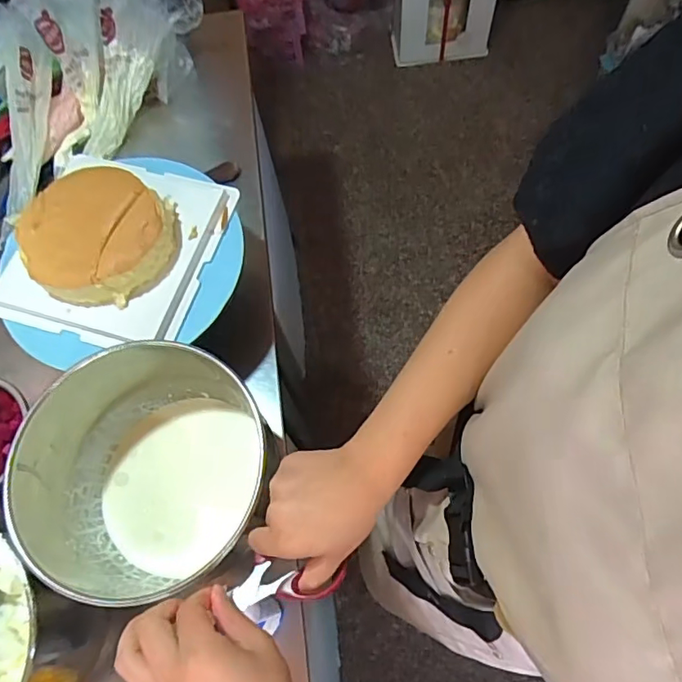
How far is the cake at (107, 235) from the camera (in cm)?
59.8
